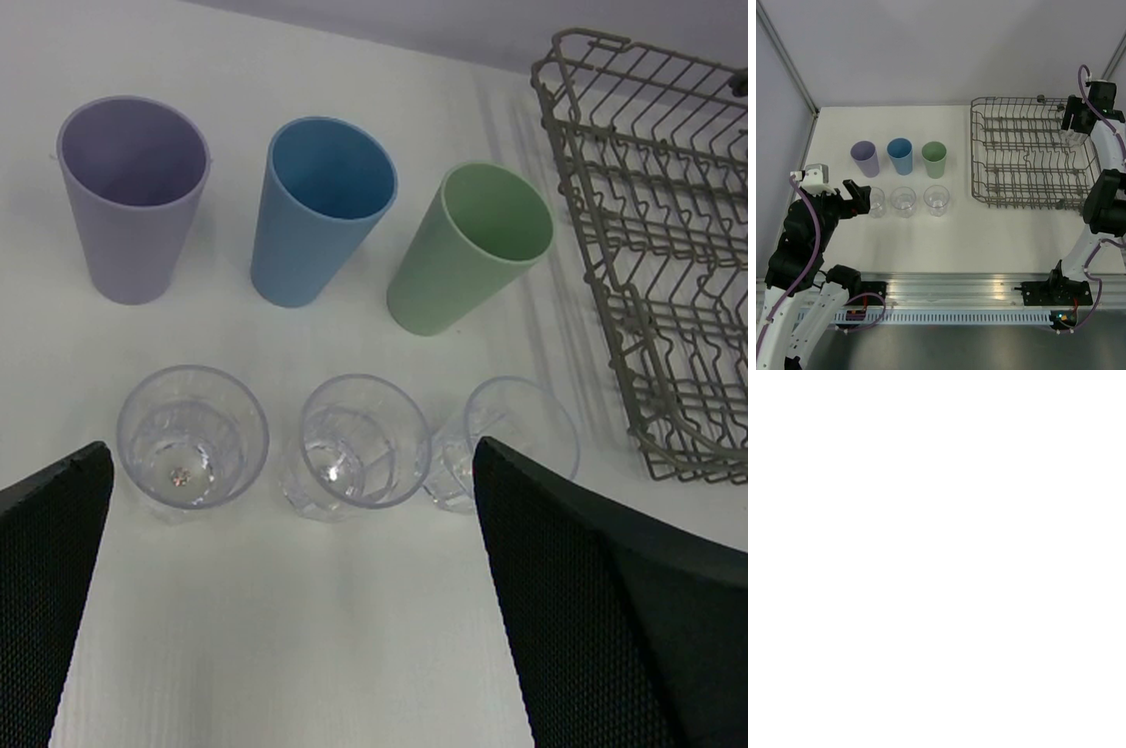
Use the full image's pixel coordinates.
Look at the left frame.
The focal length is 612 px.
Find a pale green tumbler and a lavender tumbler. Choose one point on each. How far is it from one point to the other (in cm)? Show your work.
Pale green tumbler: at (472, 251), depth: about 39.4 cm
Lavender tumbler: at (133, 194), depth: about 43.0 cm
Offset across the image: about 23.4 cm
Depth offset = 43.0 - 39.4 = 3.6 cm
Total distance = sqrt(offset across the image^2 + depth offset^2) = sqrt(23.4^2 + 3.6^2) = 23.7 cm
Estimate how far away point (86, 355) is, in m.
0.430
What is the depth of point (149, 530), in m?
0.393
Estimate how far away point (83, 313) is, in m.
0.442
